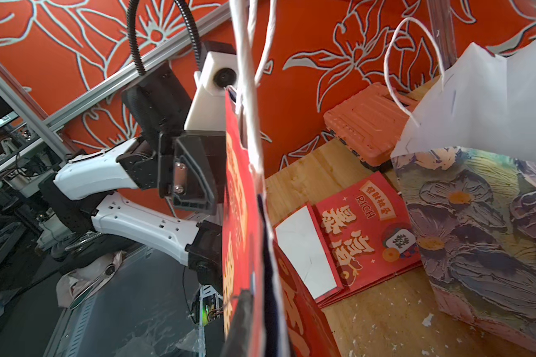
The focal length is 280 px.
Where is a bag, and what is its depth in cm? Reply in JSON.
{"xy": [471, 157], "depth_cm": 23.5}
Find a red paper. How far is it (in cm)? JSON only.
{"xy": [366, 226], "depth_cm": 54.2}
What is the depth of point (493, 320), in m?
0.32
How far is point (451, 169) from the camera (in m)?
0.25
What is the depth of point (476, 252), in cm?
28.7
